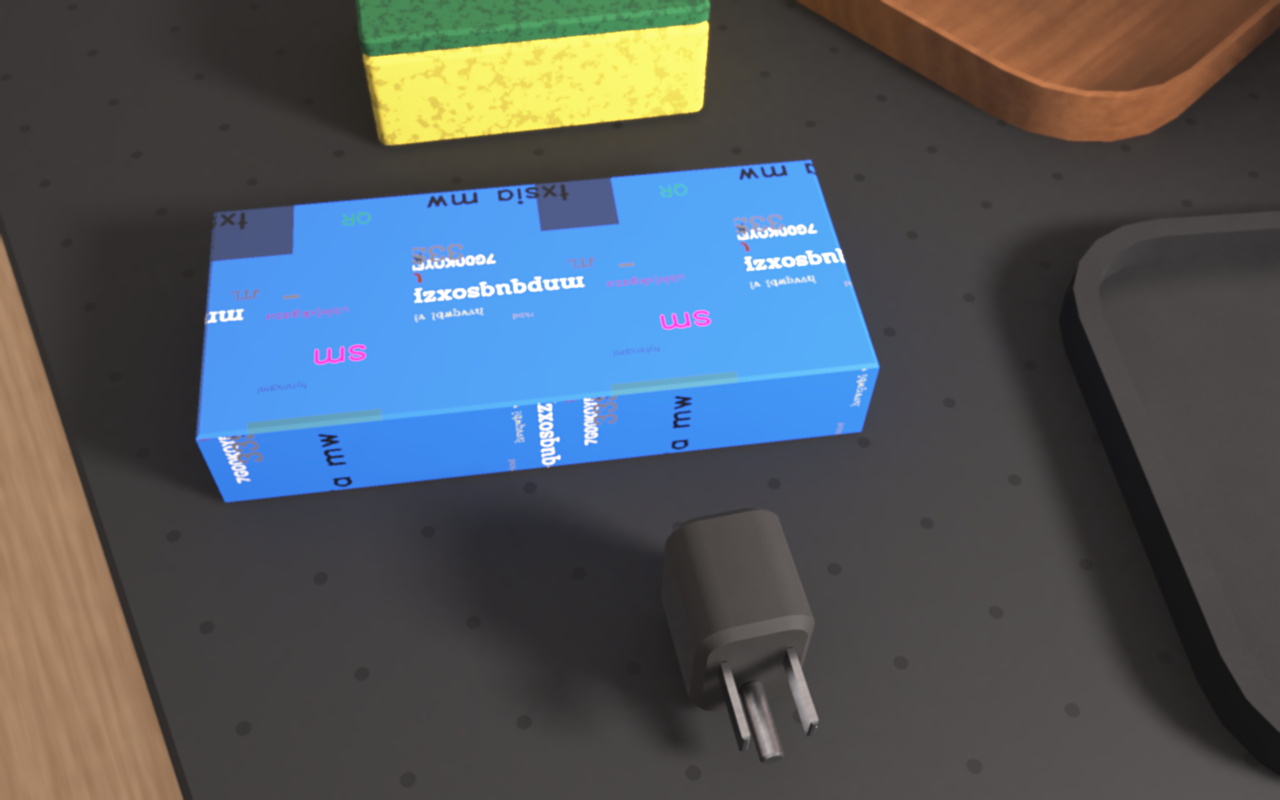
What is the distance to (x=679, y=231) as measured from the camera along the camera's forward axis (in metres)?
0.292

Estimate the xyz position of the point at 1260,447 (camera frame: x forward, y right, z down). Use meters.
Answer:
(0.287, 0.143, 0.011)

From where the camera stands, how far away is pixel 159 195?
0.333 metres

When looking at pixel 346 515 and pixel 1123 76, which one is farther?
pixel 1123 76

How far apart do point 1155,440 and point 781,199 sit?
0.102m

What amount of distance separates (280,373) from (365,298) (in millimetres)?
26

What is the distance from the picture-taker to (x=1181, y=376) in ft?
0.979

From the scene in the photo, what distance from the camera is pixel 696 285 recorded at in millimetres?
282

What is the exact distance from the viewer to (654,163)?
344 millimetres

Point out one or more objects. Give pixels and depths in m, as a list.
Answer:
- box (525,329): 0.274 m

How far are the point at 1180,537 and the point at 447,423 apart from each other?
6.16 inches

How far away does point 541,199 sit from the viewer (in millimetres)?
298

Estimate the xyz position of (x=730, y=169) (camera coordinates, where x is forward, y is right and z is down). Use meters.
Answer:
(0.305, 0.022, -0.057)

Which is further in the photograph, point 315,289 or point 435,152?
point 435,152

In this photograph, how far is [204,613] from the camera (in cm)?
26.0

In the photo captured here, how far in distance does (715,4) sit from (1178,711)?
246 mm

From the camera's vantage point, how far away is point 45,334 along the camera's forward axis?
0.996ft

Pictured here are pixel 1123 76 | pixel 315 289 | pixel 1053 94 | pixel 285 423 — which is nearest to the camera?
pixel 285 423
